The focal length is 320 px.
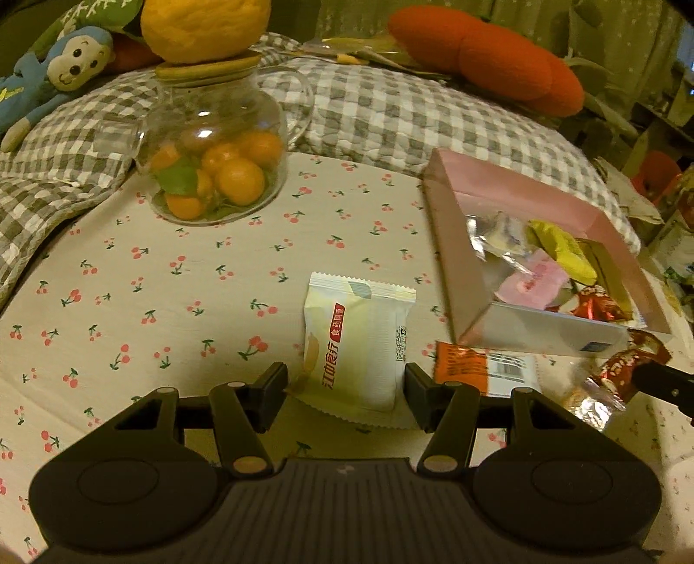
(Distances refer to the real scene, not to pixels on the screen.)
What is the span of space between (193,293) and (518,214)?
332 millimetres

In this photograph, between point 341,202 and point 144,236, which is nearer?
point 144,236

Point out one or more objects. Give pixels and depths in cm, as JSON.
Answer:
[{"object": "pink box", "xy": [450, 243], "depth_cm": 23.0}]

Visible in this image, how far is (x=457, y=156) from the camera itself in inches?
11.46

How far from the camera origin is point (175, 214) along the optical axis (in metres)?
0.225

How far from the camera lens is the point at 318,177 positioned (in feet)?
0.969

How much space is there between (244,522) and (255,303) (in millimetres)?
166

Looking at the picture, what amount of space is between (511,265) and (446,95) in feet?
0.884

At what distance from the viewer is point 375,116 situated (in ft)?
0.987

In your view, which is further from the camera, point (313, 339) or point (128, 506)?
point (313, 339)

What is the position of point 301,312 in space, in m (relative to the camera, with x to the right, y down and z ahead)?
(-0.027, 0.011, 0.201)

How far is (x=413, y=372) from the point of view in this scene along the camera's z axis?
136 millimetres

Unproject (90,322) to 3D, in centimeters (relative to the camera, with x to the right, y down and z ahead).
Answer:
(-17.2, 1.9, 16.7)

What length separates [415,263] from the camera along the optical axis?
24.4 cm

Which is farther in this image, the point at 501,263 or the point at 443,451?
the point at 501,263

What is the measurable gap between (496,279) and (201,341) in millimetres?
212

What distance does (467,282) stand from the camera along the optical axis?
195mm

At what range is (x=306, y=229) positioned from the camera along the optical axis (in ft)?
0.822
